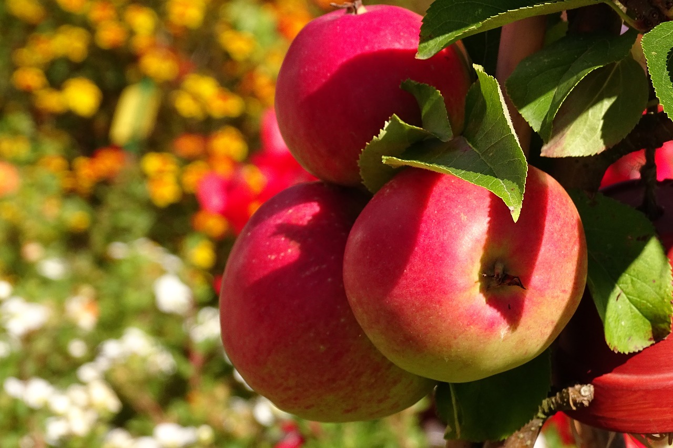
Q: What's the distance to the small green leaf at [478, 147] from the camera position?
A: 309mm
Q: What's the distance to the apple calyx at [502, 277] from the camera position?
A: 307mm
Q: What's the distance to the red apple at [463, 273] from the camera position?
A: 308mm
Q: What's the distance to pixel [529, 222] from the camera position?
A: 311mm
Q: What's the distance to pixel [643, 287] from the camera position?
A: 337mm
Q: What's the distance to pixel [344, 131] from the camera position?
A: 347mm
